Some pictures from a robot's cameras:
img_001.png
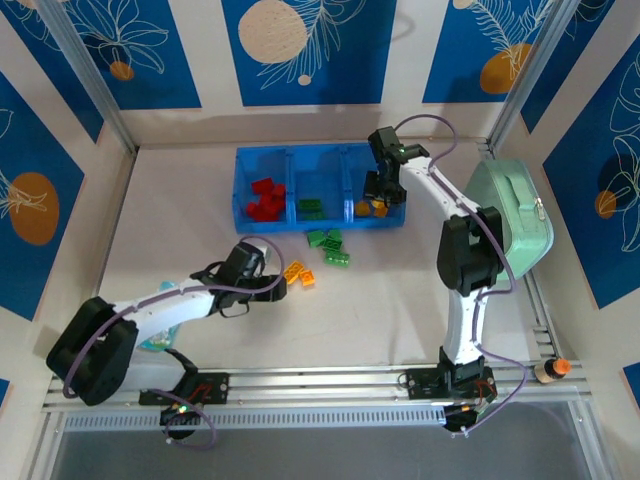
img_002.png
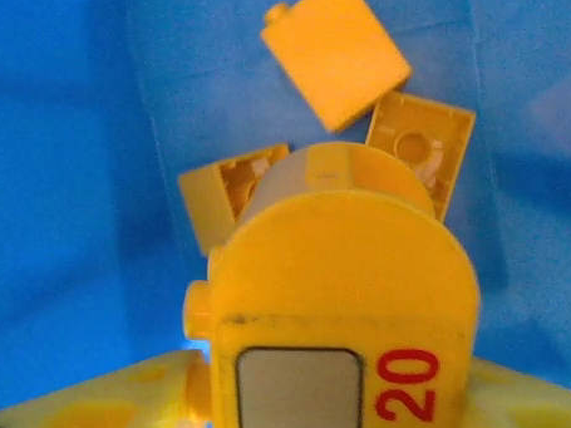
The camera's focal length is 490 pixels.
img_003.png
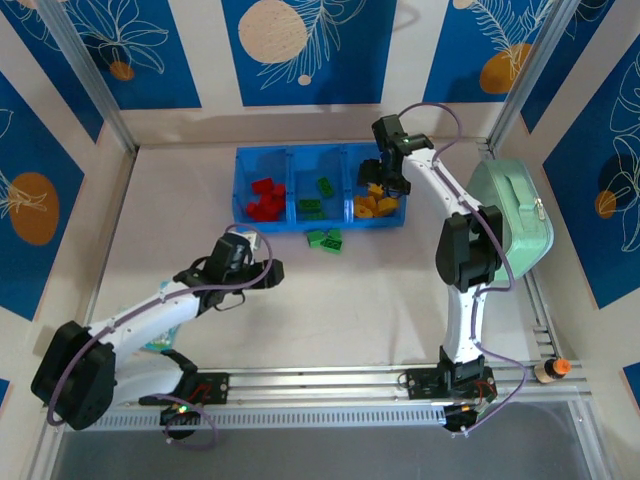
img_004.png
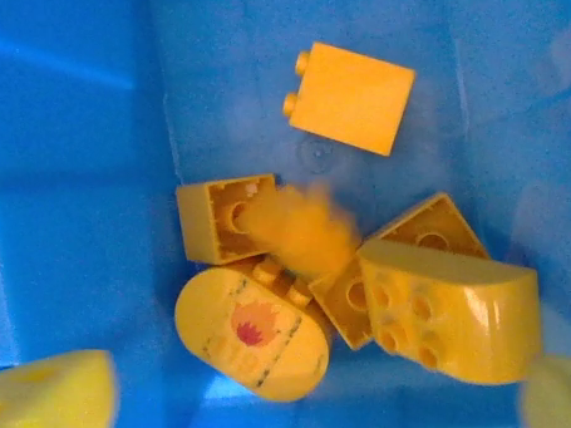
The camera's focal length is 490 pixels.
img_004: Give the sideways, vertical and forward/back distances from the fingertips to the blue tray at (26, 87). left by 3.2 inches; up by 1.5 inches; forward by 2.6 inches
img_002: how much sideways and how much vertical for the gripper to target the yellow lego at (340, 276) right by 0.1 inches; up by 1.2 inches
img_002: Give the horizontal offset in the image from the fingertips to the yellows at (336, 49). right by 0.2 inches
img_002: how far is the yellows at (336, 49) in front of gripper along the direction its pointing 3.4 inches
